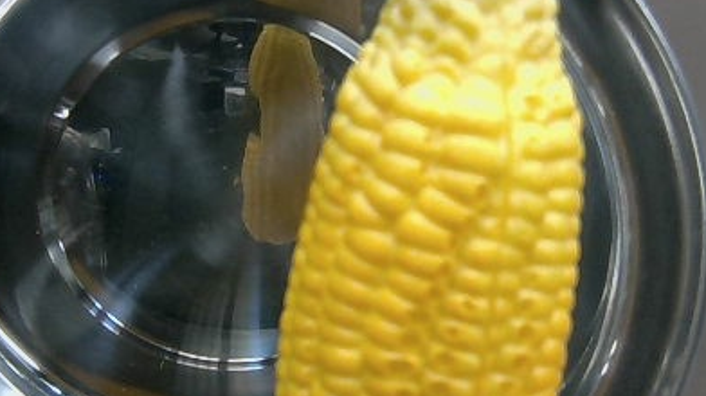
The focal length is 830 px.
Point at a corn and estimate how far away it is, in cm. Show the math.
Position in the image: (438, 245)
Edge pixels: (303, 222), (577, 268)
Size in pixels = √((577 − 303)² + (268 − 222)²) = 278 px
Actual size ≈ 4.1 cm
Depth = focal length × actual size / size in pixels = 830 × 4.1 / 278 = 12.2 cm
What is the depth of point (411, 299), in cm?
11.4
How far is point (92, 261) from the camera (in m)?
0.298
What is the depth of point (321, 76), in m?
0.282
